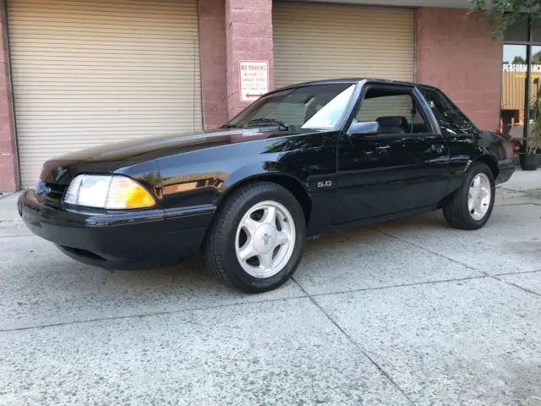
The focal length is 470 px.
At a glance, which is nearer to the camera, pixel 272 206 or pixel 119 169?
pixel 119 169

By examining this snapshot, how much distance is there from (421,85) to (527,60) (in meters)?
8.18

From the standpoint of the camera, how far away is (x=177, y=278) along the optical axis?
3.72m

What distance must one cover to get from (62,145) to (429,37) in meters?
7.84

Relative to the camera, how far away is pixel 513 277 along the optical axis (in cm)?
370

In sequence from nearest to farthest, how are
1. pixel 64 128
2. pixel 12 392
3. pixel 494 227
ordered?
pixel 12 392, pixel 494 227, pixel 64 128

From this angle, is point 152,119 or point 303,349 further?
point 152,119

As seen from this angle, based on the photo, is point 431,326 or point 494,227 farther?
point 494,227

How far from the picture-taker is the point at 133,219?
2781 mm

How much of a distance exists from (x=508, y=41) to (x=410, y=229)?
26.2 ft

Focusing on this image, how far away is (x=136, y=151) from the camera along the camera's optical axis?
3.08 metres

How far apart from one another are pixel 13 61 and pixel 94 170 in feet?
22.2

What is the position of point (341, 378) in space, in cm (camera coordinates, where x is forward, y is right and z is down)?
(225, 34, 84)

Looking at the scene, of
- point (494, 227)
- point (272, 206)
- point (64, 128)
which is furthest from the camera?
point (64, 128)

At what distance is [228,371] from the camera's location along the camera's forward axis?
2.32 metres

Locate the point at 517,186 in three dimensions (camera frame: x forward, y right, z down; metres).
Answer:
(8.63, 4.52, -0.30)

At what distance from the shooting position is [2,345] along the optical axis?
2637mm

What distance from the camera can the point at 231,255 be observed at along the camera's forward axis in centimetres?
310

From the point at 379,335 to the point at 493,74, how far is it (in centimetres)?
991

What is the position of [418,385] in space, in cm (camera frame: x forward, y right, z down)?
(220, 69, 85)

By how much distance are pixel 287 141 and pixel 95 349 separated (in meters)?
1.86

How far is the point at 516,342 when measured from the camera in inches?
103

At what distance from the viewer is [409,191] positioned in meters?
4.30
